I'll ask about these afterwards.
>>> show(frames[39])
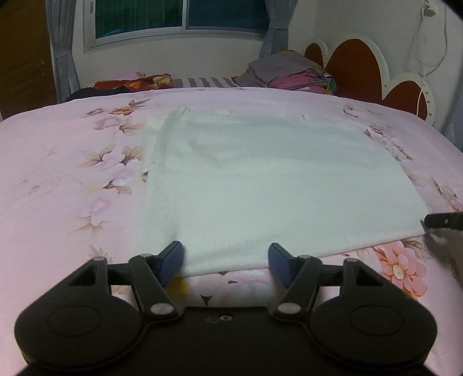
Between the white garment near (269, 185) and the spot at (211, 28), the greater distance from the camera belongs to the spot at (211, 28).
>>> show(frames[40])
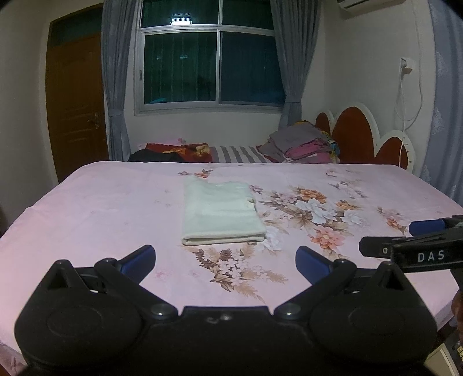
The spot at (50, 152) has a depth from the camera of one hundred ninety-six centimetres.
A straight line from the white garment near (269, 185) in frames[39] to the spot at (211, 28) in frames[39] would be one hundred ninety-one centimetres long.
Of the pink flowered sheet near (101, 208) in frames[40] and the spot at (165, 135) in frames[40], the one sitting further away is the spot at (165, 135) in frames[40].
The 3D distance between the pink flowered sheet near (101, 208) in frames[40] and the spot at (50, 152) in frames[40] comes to two hundred forty-one centimetres.
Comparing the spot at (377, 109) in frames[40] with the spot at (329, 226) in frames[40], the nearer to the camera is the spot at (329, 226) in frames[40].
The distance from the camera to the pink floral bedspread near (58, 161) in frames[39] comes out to twenty-three centimetres.
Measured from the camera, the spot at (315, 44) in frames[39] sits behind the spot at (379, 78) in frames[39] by fifty centimetres.
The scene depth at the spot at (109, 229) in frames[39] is seventeen centimetres.
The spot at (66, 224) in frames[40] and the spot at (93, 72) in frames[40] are two hundred twelve centimetres apart.
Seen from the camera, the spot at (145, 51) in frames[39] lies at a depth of one hundred forty-four centimetres.
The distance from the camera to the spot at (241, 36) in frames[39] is one hundred fifty-four centimetres.
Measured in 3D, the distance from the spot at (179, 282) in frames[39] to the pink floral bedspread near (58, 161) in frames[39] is twenty-five centimetres.
